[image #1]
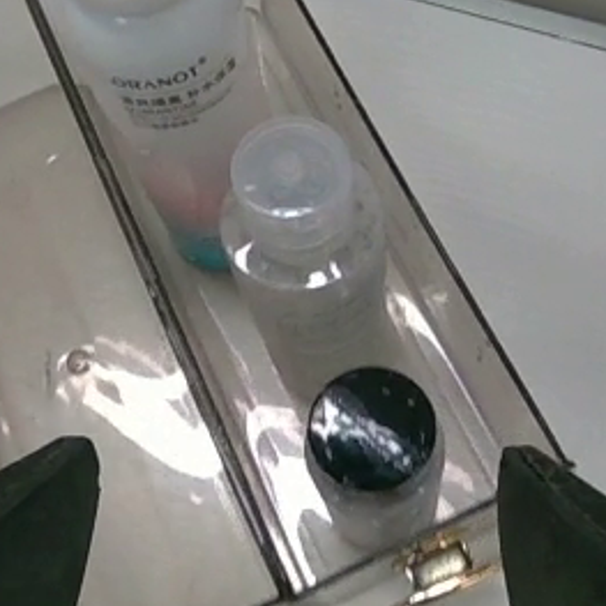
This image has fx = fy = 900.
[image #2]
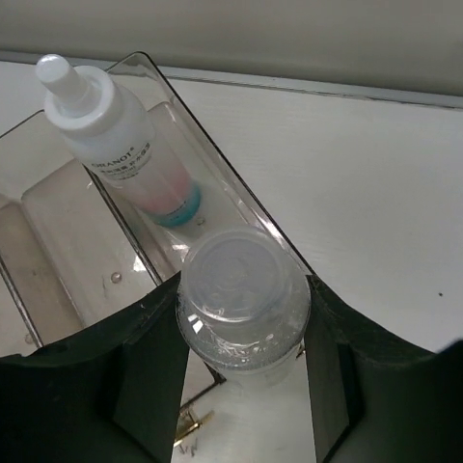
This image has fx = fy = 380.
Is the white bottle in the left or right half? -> left
